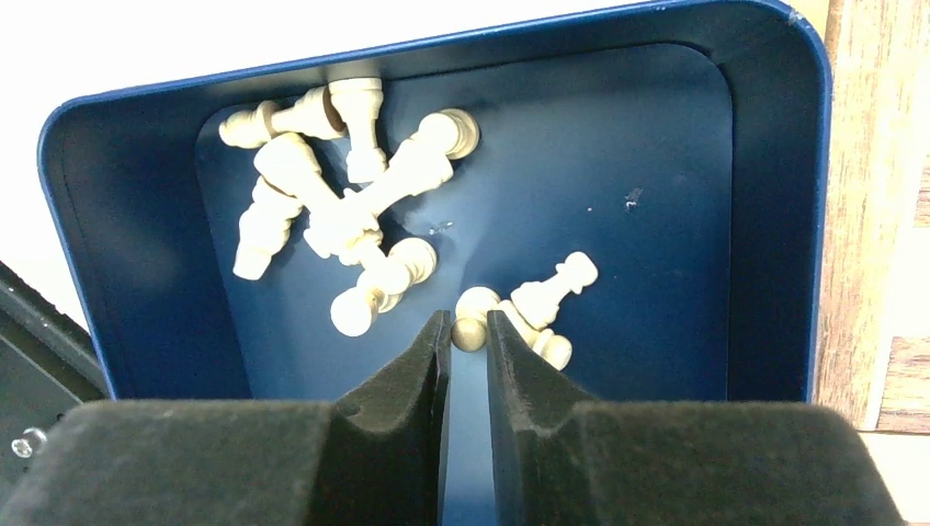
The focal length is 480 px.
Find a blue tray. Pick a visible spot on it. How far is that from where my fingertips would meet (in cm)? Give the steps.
Where the fingertips would meet: at (468, 319), depth ≈ 15.0 cm
Blue tray: at (660, 98), depth ≈ 14.1 cm
Ahead = object depth - fingertip depth = 14.1 - 15.0 = -0.9 cm
Right of the fingertips ≈ 5.7 cm
Down from the fingertips ≈ -6.7 cm
Total distance = sqrt(ahead^2 + right^2 + down^2) = sqrt((-0.9)^2 + 5.7^2 + (-6.7)^2) = 8.8 cm
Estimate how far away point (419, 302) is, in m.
0.173
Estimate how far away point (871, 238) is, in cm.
12.1
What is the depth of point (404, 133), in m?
0.158
